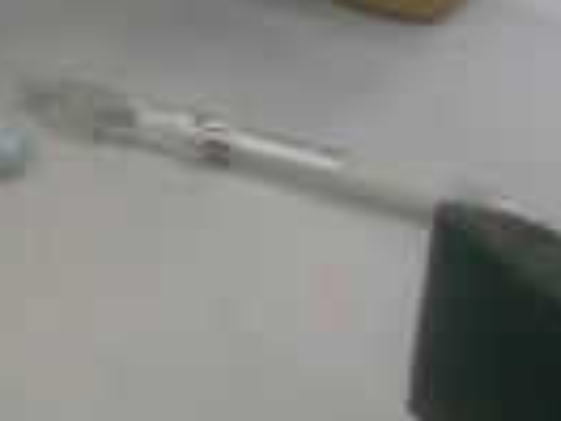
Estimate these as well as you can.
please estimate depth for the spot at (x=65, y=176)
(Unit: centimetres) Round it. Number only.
25
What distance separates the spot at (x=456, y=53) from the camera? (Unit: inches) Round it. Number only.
13
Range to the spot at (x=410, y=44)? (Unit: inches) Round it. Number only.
13
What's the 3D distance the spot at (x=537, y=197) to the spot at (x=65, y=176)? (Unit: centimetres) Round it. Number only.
13
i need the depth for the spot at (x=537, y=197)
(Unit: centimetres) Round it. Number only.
28
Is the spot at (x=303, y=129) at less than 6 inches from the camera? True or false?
False
